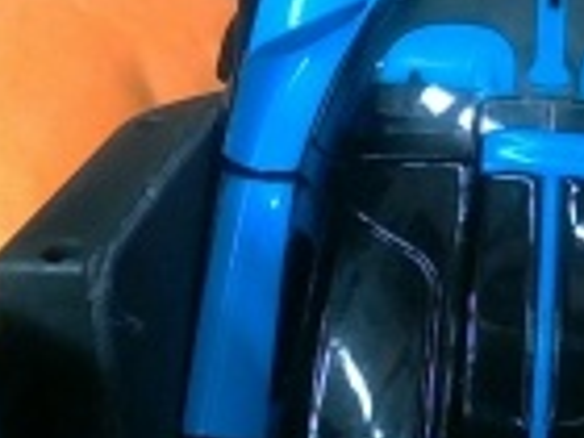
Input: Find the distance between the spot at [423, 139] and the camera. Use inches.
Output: 3.1
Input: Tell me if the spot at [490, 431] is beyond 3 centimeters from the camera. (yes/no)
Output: yes
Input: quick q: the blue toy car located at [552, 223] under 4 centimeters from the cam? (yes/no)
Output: no
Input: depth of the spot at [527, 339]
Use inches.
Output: 2.9
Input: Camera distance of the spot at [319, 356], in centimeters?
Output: 7.9
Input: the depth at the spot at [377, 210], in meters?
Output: 0.080
